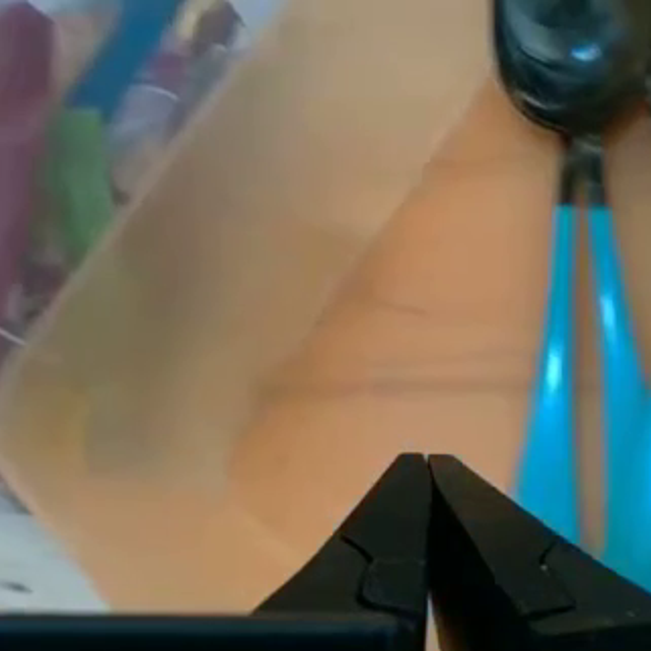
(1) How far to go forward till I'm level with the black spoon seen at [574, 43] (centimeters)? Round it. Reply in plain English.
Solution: Roughly 9 cm.
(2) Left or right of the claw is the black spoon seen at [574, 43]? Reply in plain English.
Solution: Right for the black spoon seen at [574, 43].
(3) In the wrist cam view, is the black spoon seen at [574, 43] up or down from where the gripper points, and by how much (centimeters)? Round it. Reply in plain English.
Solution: 8 cm up relative to the gripper axis.
